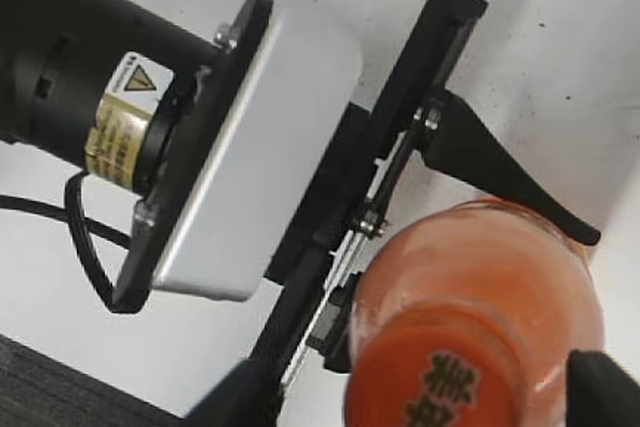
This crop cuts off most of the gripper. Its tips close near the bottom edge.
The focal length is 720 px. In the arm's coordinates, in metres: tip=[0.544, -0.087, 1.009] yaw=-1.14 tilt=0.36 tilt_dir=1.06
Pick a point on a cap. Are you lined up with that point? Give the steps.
Cap: at (433, 404)
Spot straight below the gripper: (422, 413)
Offset right in the picture ~ 0.004 m
Offset up in the picture ~ 0.005 m
Picture right, in the arm's axes = (cos(yaw), sin(yaw)) = (cos(-1.14), sin(-1.14)) = (0.418, -0.909)
Picture up, in the arm's axes = (-sin(yaw), cos(yaw)) = (0.909, 0.418)
Move = offset right * picture right + offset up * picture up = 0.004 * (0.418, -0.909) + 0.005 * (0.909, 0.418) = (0.006, -0.002) m
Target = tip + move = (0.544, -0.087) + (0.006, -0.002) = (0.550, -0.089) m
Distance to move = sqrt(0.006**2 + (-0.002)**2) = 0.006 m
Lined up (within 0.02 m)? 0.006 < 0.02, so yes
